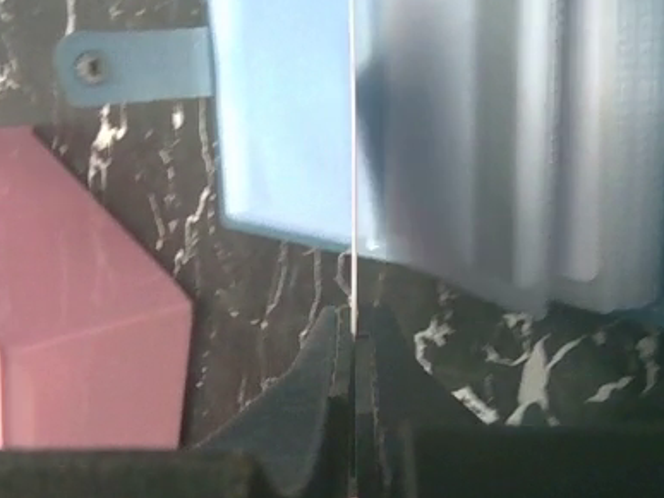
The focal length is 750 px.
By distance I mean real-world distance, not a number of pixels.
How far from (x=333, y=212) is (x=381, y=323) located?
0.226 feet

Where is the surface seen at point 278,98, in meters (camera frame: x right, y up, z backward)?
(-0.014, 0.041, -0.201)

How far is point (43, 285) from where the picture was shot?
267 mm

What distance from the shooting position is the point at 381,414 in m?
0.088

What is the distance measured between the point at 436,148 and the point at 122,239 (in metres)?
0.183

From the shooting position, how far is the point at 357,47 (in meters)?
0.175

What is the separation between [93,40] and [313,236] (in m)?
0.088

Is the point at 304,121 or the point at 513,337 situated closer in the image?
the point at 513,337

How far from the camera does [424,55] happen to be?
153 millimetres

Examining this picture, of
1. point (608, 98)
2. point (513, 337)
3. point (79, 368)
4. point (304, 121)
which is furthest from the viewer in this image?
point (79, 368)

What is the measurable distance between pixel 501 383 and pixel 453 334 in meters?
0.017

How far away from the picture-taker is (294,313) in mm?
235

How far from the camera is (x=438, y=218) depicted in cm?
15.7

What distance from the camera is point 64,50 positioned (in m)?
0.214

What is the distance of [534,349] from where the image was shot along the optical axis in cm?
16.7

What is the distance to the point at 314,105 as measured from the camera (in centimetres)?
19.1

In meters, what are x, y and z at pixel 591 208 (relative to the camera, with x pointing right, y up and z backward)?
(0.045, 0.007, -0.127)

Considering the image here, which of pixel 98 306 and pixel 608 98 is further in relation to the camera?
pixel 98 306

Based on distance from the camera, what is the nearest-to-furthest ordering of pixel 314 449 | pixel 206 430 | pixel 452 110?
1. pixel 314 449
2. pixel 452 110
3. pixel 206 430

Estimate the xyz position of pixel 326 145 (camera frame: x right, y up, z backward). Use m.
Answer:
(-0.001, 0.027, -0.191)

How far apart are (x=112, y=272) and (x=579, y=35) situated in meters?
0.207

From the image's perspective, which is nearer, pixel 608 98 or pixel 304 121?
pixel 608 98

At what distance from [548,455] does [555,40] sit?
0.104 m
